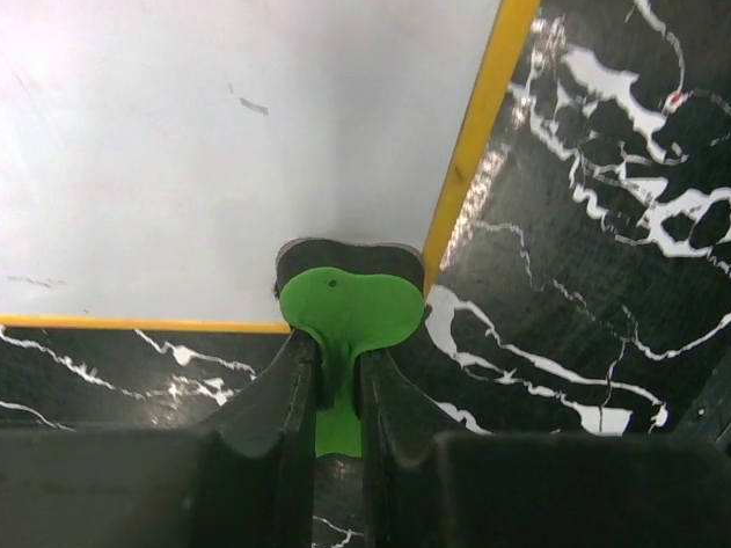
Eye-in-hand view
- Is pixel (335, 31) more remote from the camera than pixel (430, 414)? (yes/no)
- yes
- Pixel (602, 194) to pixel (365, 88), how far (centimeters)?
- I'd say 8.3 centimeters.
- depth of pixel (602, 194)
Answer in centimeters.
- It's 16.3 centimeters away.
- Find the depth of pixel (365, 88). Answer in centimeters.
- 15.2 centimeters, roughly.
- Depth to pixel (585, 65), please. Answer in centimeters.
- The camera is 15.3 centimeters from pixel (585, 65).
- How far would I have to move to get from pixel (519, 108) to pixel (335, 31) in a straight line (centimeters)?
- I'd say 6.0 centimeters.
